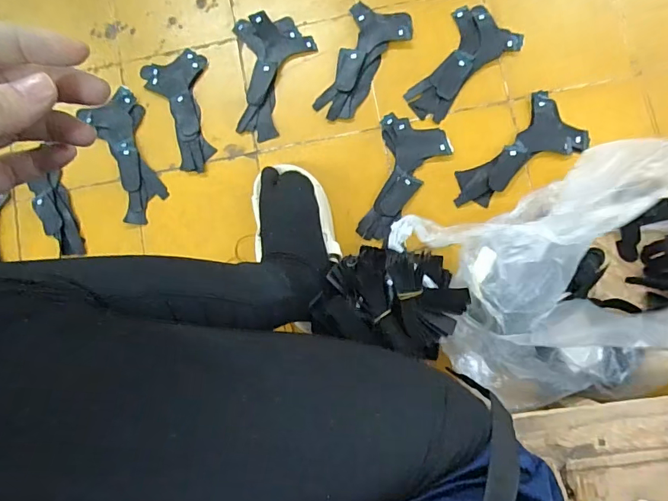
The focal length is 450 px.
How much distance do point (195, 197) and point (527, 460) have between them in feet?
1.780

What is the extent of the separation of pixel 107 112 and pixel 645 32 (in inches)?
32.26

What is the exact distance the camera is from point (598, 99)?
674 millimetres

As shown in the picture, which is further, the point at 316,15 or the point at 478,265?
the point at 316,15

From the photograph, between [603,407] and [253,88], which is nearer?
[603,407]

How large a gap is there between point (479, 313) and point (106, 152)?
588 millimetres

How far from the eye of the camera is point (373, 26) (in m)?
0.694

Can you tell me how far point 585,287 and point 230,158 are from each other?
537 mm

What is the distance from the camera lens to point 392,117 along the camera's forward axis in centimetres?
68.4

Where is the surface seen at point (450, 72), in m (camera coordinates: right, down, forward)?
(0.175, -0.268, 0.682)

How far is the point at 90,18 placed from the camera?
0.711m

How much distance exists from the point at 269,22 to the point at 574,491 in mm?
745

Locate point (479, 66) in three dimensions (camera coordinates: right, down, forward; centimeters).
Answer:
(21.9, -27.7, 68.3)

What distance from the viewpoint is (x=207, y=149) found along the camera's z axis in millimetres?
689

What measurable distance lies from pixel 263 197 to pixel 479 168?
1.038 feet

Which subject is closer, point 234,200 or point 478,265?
point 478,265

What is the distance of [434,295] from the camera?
57.0 cm

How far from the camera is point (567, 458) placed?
0.509m

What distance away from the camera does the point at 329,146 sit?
0.689 metres

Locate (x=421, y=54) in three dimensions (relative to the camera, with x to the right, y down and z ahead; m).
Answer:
(0.133, -0.299, 0.690)

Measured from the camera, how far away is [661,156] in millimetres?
416
